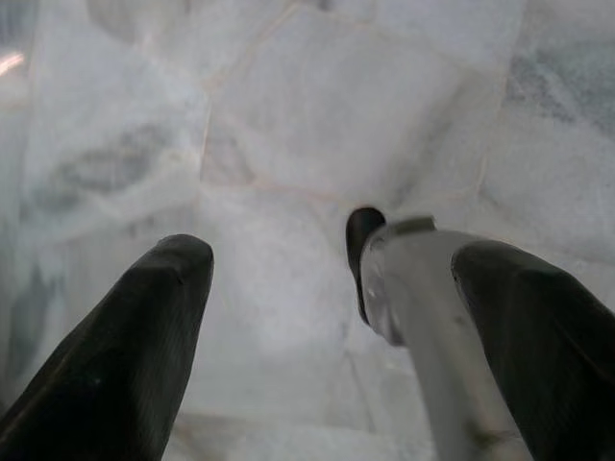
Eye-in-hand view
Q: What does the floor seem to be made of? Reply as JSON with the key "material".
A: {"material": "stone, probably marble"}
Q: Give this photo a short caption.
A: Gripper view looking down at the ground
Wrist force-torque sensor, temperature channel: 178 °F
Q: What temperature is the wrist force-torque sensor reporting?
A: The wrist force-torque sensor reports 178 °F.
Q: Please report the distance between the lens and the pale marble floor at (318, 107).
A: 63.5cm.
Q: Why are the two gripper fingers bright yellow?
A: They aren't yellow; they're black.
Q: How far is it from the spot at (236, 248) over to the pale marble floor at (318, 107)?
A: 26.9cm.
